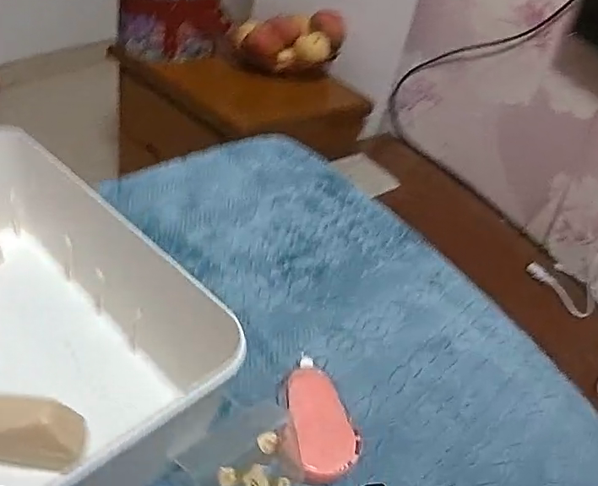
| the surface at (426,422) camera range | 30.6 centimetres |
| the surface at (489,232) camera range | 105.9 centimetres |
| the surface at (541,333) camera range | 86.6 centimetres |
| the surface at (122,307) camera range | 28.4 centimetres |
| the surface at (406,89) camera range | 121.1 centimetres |
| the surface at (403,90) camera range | 121.8 centimetres |
